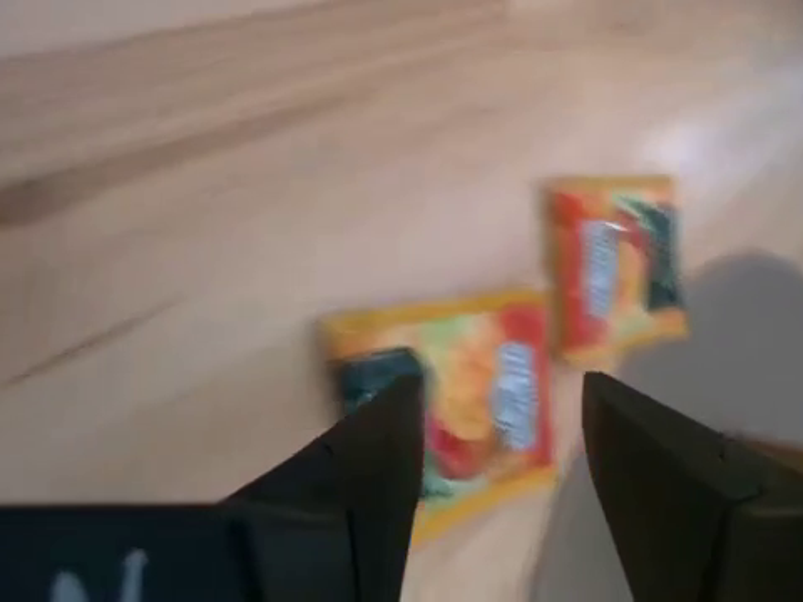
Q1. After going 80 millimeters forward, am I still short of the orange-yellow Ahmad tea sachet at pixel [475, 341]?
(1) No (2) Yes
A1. 1

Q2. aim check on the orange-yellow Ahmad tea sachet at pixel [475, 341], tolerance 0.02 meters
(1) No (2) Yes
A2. 2

